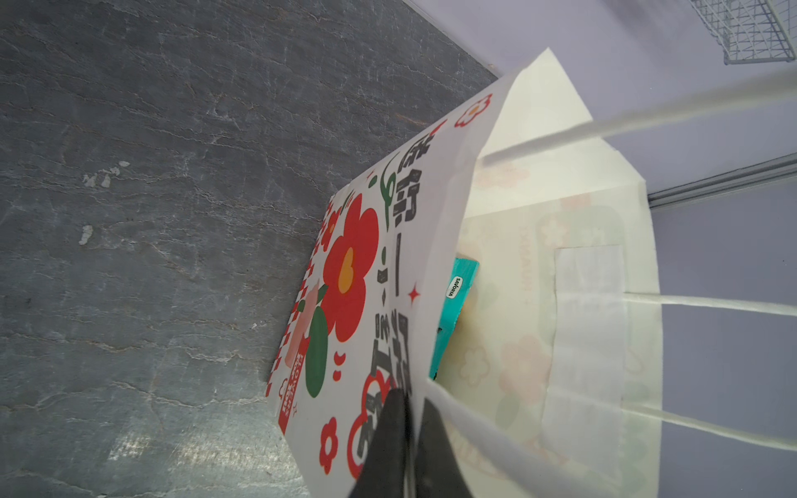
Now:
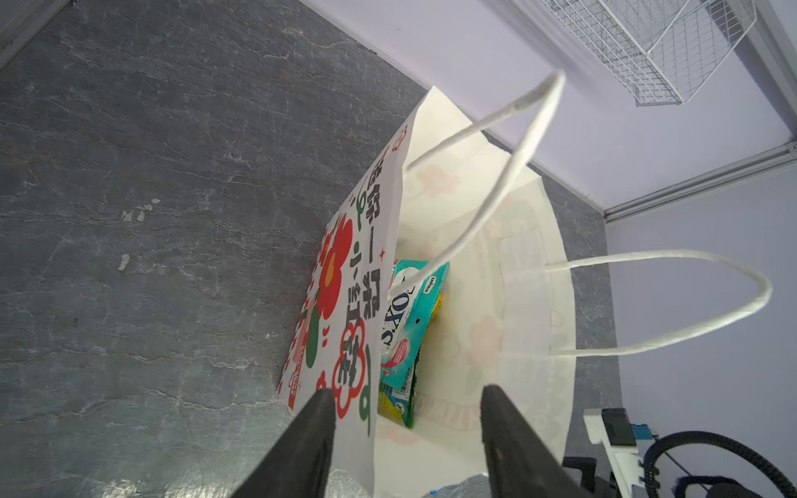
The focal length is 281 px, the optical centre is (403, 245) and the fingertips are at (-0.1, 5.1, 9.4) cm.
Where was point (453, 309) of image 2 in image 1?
[481, 318]
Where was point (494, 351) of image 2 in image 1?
[538, 383]
